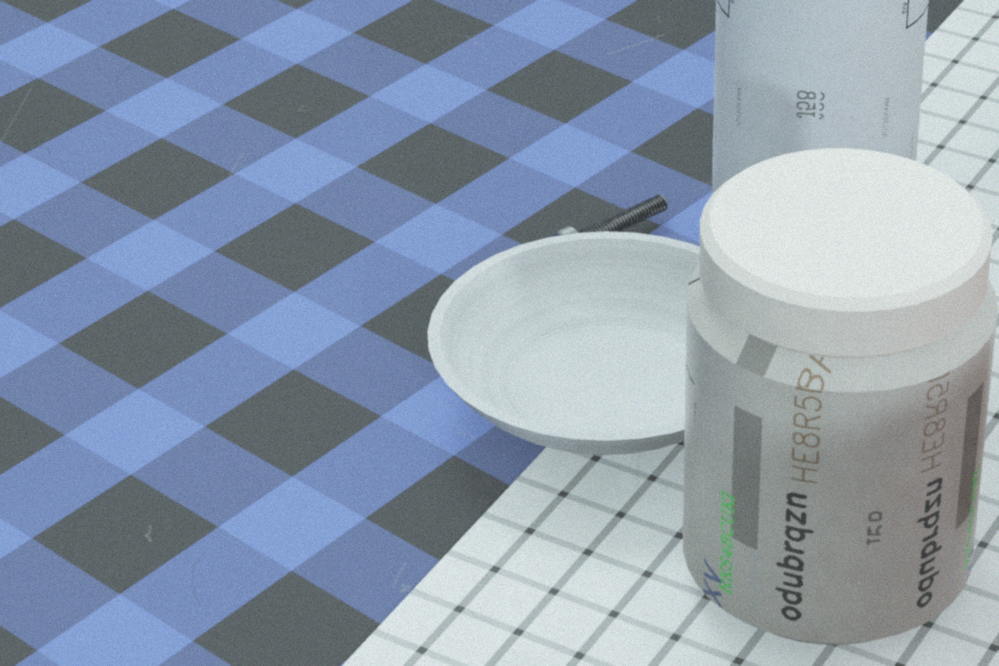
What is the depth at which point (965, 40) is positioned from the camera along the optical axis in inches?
30.90

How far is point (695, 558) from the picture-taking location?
57.5 cm

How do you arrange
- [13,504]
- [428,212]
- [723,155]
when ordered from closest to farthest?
[13,504]
[723,155]
[428,212]

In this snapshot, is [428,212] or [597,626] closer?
[597,626]

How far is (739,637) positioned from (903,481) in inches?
2.33

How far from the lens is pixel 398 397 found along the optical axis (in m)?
0.649

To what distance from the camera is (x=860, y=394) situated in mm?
522

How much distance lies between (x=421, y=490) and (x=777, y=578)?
4.03 inches

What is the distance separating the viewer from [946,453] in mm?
540

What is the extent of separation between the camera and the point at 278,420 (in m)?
0.643

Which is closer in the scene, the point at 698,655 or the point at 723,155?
the point at 698,655

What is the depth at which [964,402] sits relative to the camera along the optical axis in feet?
1.758

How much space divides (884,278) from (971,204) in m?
0.034

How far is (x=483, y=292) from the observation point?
657 mm

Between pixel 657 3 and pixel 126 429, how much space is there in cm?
25.4

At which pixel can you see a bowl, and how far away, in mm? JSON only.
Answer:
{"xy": [573, 341], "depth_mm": 658}

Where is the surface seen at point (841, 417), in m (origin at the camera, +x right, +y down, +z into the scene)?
(0.069, 0.017, 0.526)

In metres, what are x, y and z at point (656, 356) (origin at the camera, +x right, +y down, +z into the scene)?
(0.039, 0.006, 0.652)
